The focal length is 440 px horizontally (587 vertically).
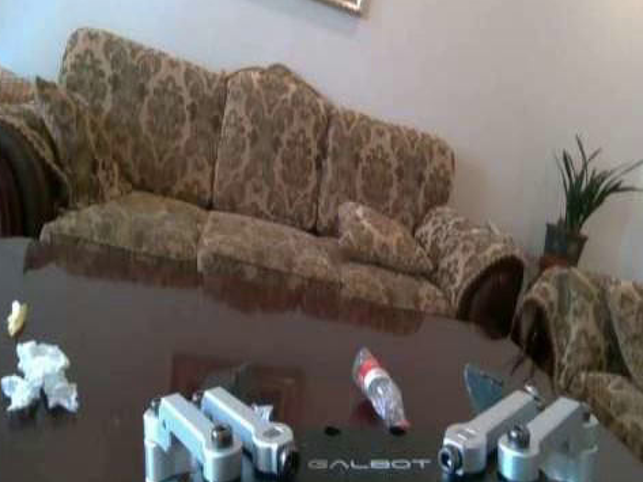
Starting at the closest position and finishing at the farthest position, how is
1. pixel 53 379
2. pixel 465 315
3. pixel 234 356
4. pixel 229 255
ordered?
pixel 53 379 → pixel 234 356 → pixel 229 255 → pixel 465 315

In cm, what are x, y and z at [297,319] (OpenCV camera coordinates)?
(-6.7, 16.4, 124.0)

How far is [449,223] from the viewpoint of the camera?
2313 millimetres

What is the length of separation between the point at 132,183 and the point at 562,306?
1.991 m

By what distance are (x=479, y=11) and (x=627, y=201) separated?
5.297 feet

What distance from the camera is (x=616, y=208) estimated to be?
125.31 inches

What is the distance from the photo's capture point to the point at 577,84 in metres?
2.926

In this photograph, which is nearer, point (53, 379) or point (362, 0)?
point (53, 379)

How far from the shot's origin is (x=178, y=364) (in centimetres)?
89.7

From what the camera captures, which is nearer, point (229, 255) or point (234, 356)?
point (234, 356)

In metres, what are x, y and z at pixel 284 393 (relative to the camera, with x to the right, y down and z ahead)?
(-0.074, 0.231, 0.902)

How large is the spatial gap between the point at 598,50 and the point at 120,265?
10.251 feet

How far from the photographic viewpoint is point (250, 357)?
98.7cm

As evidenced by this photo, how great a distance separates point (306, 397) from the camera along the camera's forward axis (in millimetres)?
909

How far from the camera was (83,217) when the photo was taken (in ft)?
5.473

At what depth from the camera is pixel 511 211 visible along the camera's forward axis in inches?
118.43

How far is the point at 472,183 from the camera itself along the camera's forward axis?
9.577 feet

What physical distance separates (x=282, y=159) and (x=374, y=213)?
534mm

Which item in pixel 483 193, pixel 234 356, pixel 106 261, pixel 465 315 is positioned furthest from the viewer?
pixel 483 193

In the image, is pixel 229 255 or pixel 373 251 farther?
pixel 373 251

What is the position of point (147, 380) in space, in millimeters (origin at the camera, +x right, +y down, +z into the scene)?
(-321, 194, 825)

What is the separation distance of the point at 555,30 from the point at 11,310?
3.111m

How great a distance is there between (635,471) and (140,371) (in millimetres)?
1111
